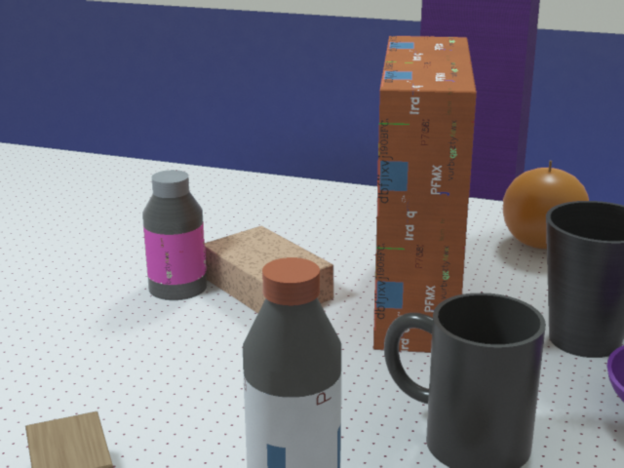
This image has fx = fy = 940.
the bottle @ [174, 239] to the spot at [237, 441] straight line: 0.209 meters.
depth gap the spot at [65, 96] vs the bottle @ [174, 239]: 2.886 meters.
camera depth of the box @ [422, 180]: 0.648 meters.
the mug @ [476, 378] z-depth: 0.547 meters.
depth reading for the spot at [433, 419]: 0.583 meters.
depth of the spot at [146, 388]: 0.662 meters.
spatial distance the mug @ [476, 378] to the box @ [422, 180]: 0.158 meters.
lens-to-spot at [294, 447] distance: 0.505 meters.
